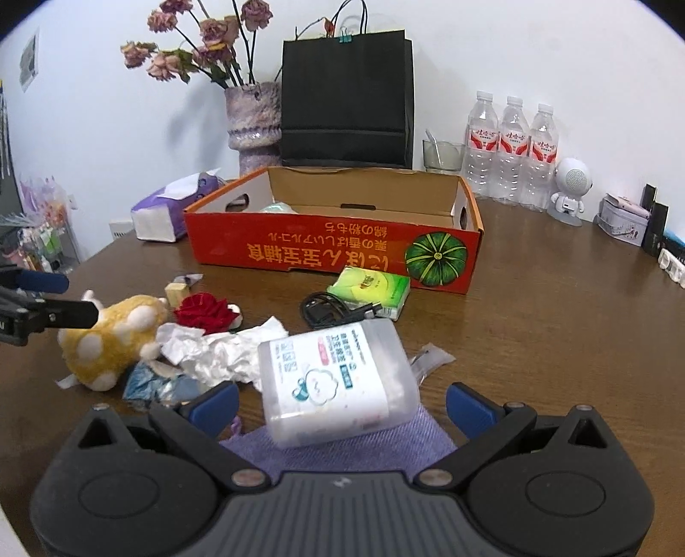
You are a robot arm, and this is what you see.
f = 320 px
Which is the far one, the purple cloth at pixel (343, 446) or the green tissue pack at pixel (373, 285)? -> The green tissue pack.
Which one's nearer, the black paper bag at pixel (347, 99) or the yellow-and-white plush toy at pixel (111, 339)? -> The yellow-and-white plush toy.
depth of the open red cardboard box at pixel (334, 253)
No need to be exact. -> 31cm.
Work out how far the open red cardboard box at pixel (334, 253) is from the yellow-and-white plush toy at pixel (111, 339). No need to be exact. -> 22cm.
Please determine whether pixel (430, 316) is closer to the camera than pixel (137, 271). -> Yes.
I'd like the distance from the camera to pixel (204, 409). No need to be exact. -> 10cm.
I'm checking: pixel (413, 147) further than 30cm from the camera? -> Yes.
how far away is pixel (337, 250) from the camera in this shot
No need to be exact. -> 31cm.
